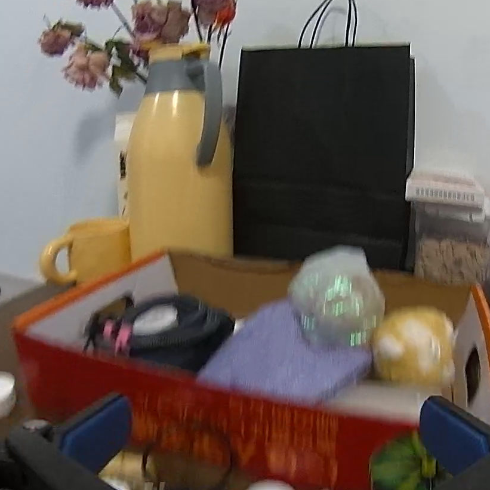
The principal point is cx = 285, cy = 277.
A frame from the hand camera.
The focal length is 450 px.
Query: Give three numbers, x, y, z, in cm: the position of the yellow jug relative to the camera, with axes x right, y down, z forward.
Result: (-11.8, -14.4, 50.9)
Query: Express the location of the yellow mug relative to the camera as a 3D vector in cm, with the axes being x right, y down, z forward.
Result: (-25.5, -5.7, 55.3)
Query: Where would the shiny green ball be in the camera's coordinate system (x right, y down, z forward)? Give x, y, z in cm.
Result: (3.9, 0.6, 29.1)
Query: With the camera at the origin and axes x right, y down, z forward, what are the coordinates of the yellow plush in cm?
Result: (8.7, 3.2, 26.8)
